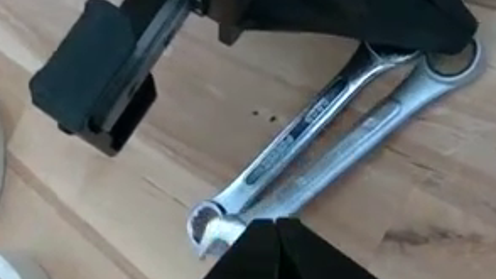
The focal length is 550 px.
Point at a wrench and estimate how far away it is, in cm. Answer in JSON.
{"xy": [442, 73], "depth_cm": 18.2}
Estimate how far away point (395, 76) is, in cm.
19.3
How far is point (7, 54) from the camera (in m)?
0.33
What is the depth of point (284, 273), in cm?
8.5
